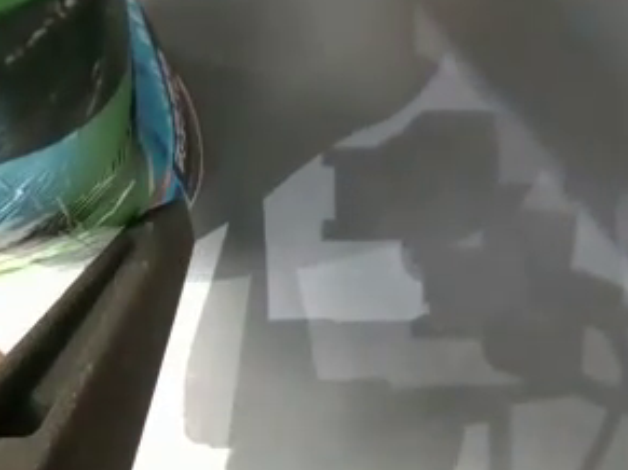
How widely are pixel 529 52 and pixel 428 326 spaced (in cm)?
8.9

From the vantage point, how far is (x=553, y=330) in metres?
0.19

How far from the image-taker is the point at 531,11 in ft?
0.69

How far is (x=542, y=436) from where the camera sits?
0.615 ft

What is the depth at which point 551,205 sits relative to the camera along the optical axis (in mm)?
200

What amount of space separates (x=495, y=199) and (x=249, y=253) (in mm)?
71

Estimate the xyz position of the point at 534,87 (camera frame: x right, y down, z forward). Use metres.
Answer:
(0.066, -0.045, 0.205)

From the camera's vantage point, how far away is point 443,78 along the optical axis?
0.664 ft

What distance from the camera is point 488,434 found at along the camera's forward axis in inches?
7.32

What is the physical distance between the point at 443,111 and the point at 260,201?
0.06 meters

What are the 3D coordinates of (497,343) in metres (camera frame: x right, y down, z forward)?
(0.051, 0.030, 0.191)

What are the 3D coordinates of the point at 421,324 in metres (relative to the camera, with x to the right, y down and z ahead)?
(0.030, 0.024, 0.189)

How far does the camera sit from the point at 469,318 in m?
0.19

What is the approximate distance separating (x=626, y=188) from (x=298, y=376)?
0.11 metres

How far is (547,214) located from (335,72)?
7.3 cm

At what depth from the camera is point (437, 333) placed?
0.19 meters

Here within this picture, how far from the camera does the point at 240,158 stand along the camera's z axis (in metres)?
0.19

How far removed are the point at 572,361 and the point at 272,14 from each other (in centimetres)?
12.9
